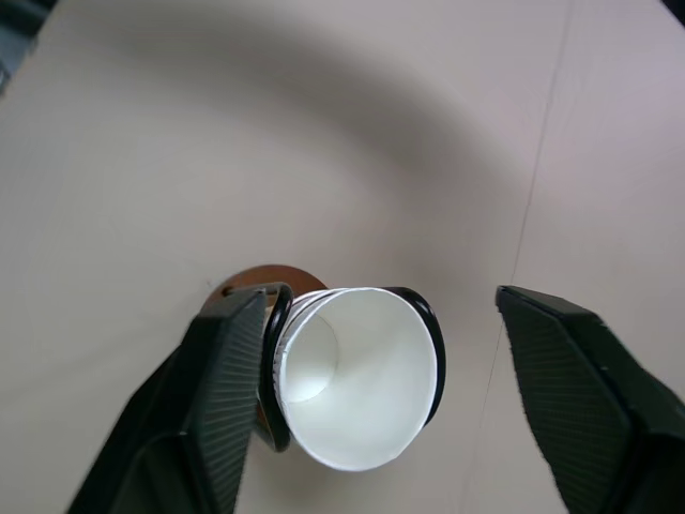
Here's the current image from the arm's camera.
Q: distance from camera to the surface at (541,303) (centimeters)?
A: Its depth is about 8.3 centimeters.
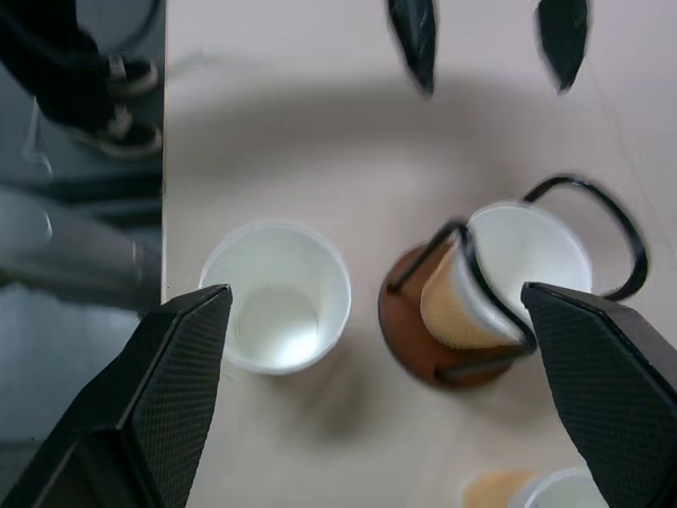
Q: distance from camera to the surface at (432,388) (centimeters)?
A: Its depth is about 28.3 centimeters.
